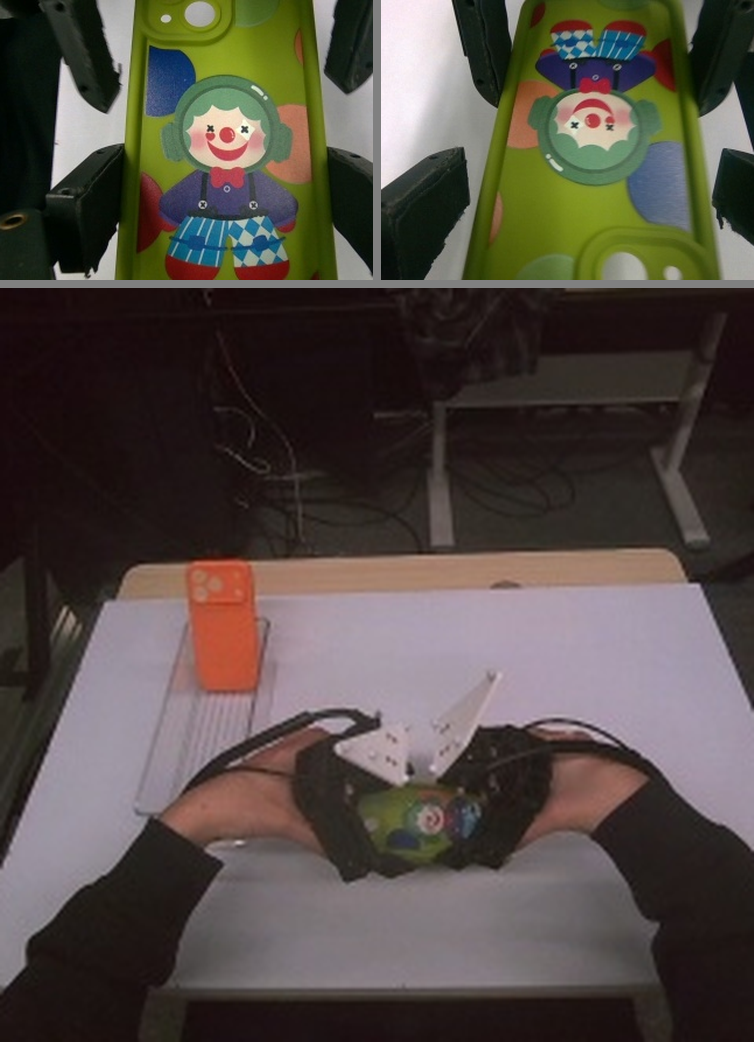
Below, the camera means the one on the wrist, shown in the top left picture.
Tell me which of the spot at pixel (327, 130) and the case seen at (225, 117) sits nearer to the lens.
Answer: case seen at (225, 117)
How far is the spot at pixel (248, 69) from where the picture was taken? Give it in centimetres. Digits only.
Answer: 8.8
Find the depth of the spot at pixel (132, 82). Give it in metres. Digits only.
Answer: 0.089
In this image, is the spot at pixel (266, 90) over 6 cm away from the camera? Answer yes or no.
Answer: Yes.
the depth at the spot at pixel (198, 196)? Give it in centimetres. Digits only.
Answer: 8.0
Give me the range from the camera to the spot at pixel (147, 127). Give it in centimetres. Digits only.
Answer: 8.6
